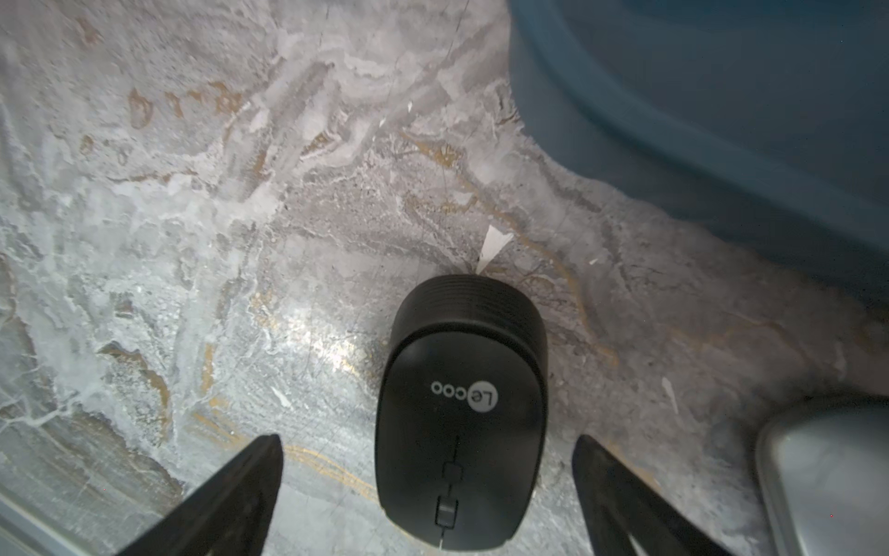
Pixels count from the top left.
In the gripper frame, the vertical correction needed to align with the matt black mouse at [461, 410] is 0.9 cm up.
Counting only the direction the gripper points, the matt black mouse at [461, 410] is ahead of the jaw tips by 0.6 cm.
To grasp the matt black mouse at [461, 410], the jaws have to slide right.
